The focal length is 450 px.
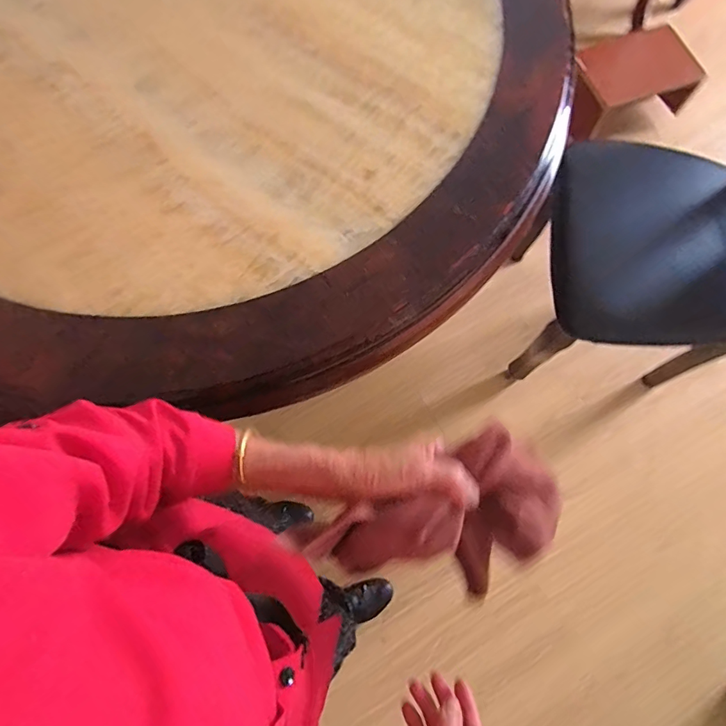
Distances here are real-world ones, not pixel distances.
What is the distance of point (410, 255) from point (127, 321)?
0.395 meters

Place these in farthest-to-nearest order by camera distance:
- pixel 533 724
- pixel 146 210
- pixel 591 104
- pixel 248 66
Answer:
pixel 591 104 > pixel 533 724 > pixel 248 66 > pixel 146 210

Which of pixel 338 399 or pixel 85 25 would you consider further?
pixel 338 399

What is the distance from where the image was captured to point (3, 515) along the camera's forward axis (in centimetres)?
23.3

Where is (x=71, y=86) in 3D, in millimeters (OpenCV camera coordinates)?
(-472, -447, 732)

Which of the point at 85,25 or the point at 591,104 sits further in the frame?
the point at 591,104

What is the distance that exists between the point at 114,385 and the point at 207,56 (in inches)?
21.77

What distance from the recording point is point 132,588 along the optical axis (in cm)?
25.6

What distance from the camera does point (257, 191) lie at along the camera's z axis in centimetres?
66.2

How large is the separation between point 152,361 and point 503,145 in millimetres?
588

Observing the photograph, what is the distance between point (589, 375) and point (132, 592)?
1.298 metres

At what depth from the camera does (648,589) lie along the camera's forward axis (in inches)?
45.51

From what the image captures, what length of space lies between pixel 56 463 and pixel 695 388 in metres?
1.535

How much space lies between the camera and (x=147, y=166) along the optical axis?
670 millimetres

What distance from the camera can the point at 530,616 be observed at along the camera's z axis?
1.133 meters

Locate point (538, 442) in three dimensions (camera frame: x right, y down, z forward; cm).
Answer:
(49.6, 22.3, 127.7)

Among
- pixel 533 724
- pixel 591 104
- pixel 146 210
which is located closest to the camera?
pixel 146 210

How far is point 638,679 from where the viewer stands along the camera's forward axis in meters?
1.093

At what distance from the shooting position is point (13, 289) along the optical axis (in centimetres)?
62.7

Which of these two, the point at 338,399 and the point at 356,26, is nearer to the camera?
the point at 356,26

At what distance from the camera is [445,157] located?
0.673 meters

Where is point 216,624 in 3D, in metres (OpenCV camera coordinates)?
(-0.093, 0.165, 0.286)

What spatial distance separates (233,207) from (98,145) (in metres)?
0.247
